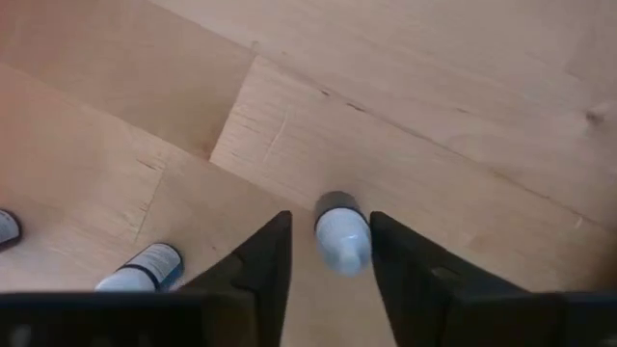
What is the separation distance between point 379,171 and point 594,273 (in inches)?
4.08

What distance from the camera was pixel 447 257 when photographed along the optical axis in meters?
0.070

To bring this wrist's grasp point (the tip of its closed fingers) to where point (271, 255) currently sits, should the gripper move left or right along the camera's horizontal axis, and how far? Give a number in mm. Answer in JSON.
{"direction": "left", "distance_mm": 19}

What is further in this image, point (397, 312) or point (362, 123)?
point (362, 123)

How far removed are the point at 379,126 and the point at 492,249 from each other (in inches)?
2.82

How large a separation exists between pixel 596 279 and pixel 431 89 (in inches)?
4.31

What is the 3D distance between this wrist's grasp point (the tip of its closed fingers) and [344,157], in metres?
0.032

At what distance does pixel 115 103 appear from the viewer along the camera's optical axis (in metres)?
0.127

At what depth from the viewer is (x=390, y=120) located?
126 mm

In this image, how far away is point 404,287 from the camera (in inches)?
3.06

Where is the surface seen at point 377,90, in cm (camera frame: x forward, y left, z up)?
(12.4, -2.8, 3.4)

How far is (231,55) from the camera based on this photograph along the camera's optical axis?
0.123m

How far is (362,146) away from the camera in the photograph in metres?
0.127

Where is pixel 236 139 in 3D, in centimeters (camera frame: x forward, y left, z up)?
(12.8, 2.9, 1.4)

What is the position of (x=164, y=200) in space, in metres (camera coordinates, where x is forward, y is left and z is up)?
(0.132, 0.061, -0.011)

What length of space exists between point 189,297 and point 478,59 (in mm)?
133

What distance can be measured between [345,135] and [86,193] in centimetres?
11.2

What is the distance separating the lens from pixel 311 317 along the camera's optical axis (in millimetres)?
138

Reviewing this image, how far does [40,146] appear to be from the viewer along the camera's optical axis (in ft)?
0.425

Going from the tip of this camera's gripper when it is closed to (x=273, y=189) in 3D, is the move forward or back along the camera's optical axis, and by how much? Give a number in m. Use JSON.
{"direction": "forward", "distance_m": 0.021}

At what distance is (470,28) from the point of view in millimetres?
121

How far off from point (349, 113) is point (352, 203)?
0.119ft

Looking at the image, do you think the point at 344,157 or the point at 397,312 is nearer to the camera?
the point at 397,312

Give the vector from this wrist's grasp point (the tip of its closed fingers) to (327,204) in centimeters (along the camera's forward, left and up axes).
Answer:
(1.5, 0.3, 0.6)
